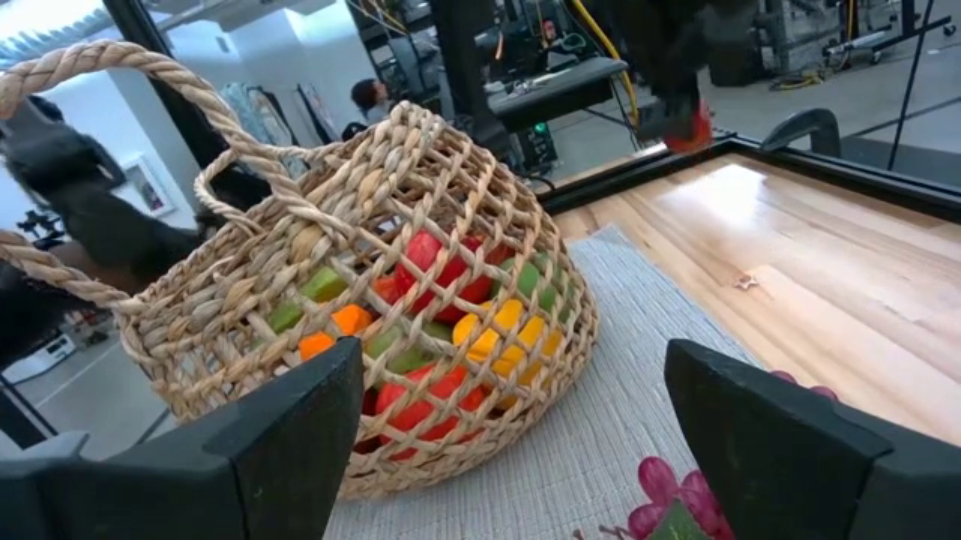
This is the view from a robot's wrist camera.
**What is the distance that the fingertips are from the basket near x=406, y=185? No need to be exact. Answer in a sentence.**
The straight-line distance between the gripper tips and the basket is 0.19 meters.

